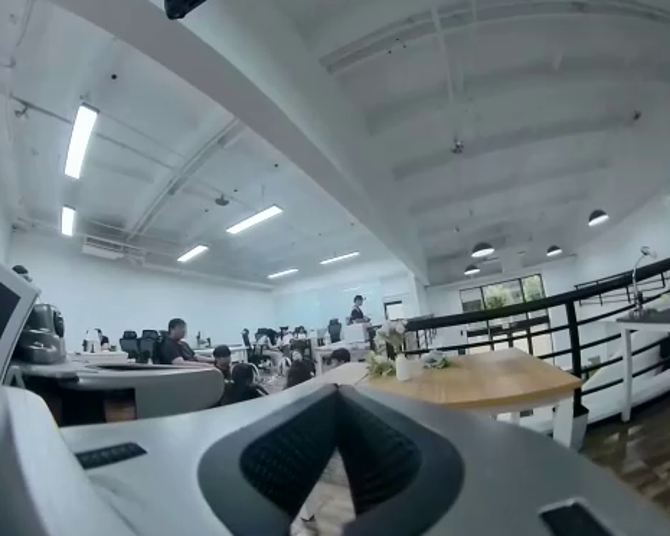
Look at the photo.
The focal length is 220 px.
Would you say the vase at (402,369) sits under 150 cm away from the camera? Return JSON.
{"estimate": true}
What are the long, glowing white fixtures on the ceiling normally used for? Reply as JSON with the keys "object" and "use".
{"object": "ceiling light", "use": "lighting the room"}
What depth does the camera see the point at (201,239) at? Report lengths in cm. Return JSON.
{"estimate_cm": 538}
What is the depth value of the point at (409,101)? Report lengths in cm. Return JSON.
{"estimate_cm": 234}
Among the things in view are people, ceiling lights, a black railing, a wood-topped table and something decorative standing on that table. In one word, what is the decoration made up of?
Flowers
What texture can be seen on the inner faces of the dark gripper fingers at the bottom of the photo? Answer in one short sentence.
They have a textured, grid-like pattern of small bumps or holes.
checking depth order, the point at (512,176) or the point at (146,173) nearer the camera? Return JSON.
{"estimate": "point at (146,173)"}
